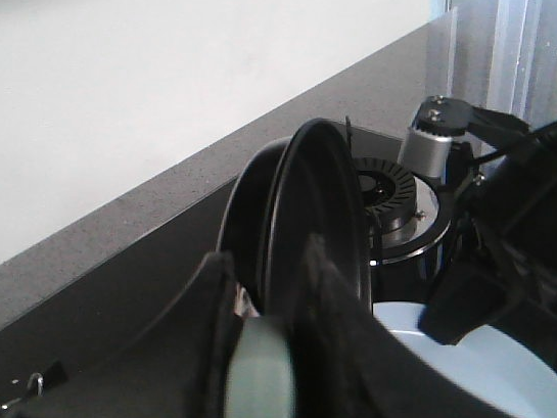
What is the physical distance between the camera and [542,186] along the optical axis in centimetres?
26.0

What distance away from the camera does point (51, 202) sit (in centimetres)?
57.4

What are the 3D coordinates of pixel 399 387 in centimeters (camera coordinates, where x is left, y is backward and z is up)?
(-1.6, -6.9, -2.4)

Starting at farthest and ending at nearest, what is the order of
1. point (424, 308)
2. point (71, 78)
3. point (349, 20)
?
point (349, 20)
point (71, 78)
point (424, 308)

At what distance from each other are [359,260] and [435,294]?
7.5cm

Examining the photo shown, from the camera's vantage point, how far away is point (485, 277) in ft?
0.950

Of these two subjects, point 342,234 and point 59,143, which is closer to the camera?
point 342,234

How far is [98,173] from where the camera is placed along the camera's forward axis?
1.985ft

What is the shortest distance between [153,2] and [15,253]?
32.6cm

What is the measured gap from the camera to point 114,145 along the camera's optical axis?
60.7 cm

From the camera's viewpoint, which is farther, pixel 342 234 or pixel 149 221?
pixel 149 221

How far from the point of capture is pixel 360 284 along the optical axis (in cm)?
27.4

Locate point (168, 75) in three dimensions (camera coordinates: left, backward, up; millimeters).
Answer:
(140, -625, 169)

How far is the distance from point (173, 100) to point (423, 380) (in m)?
0.617

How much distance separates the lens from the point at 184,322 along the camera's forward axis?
8.6 centimetres

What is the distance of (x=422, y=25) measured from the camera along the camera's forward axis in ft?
3.467

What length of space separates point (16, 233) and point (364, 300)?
1.433 ft

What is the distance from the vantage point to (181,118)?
667 millimetres

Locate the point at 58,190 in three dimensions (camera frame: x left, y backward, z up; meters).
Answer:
(0.251, -0.574, 0.021)

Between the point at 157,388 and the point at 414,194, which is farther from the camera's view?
the point at 414,194

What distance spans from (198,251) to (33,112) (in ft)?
0.740

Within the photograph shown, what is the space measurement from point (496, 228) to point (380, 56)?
2.405 ft

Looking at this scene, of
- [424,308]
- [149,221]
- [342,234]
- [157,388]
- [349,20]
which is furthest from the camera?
[349,20]
